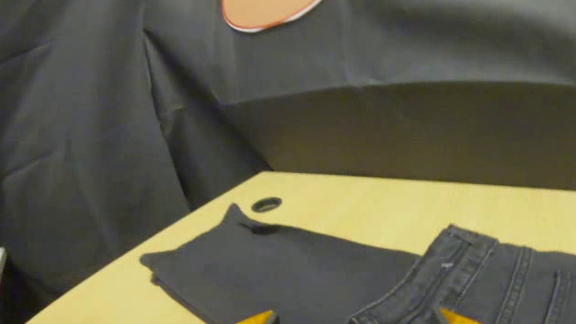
Seen from the camera, the point at (385, 177) lies at a depth of 513 millimetres.
The point at (236, 71) has a depth from the camera of 577 millimetres.
The estimated depth of the point at (175, 24) from the camera is 615 millimetres.
Looking through the camera, the point at (429, 75) is about 374 millimetres away.
The scene depth at the point at (442, 41) is 343 millimetres.
Of the point at (570, 83) and the point at (105, 159), the one sitting further away is the point at (105, 159).
The Euclidean distance from the point at (175, 24) to the point at (570, 83) measures 789 millimetres.
